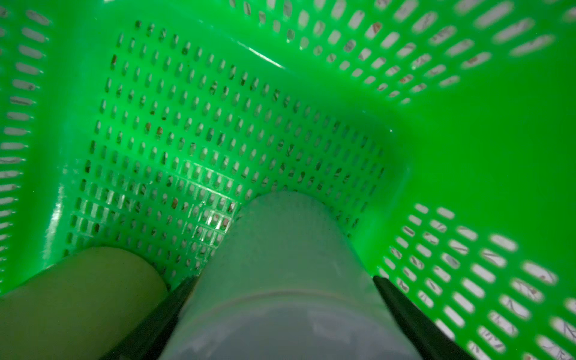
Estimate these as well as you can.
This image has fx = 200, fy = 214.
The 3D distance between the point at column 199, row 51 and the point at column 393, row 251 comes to 15.8 cm.
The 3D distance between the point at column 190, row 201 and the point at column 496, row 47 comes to 15.1 cm.
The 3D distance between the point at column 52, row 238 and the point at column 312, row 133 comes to 17.5 cm.
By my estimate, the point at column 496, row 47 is 6.3 cm from the camera.
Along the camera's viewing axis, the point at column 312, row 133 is 12.4 cm out.
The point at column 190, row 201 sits 12.8 cm from the camera.
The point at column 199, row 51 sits 11.2 cm from the camera.
